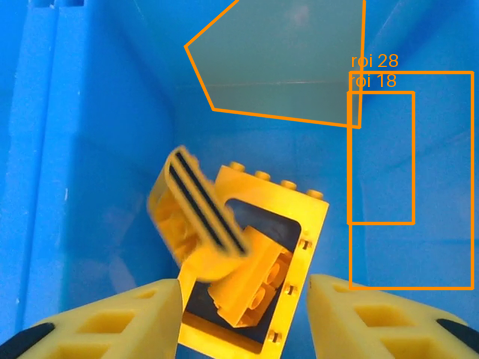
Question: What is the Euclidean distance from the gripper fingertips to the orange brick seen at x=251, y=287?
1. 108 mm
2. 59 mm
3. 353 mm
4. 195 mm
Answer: 2

